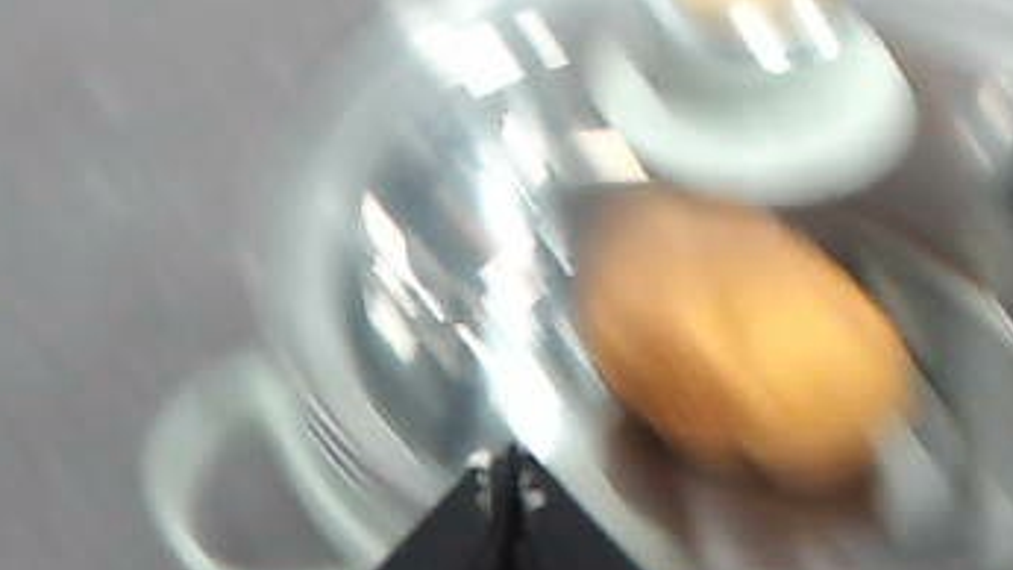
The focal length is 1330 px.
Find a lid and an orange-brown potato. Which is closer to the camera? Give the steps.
Lid: at (996, 142), depth ~ 38.6 cm
Orange-brown potato: at (729, 330), depth ~ 34.6 cm
Comparison: 34.6 < 38.6
Closer: orange-brown potato
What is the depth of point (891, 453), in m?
0.404
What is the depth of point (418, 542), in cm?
10.9
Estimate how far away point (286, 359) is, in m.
0.295
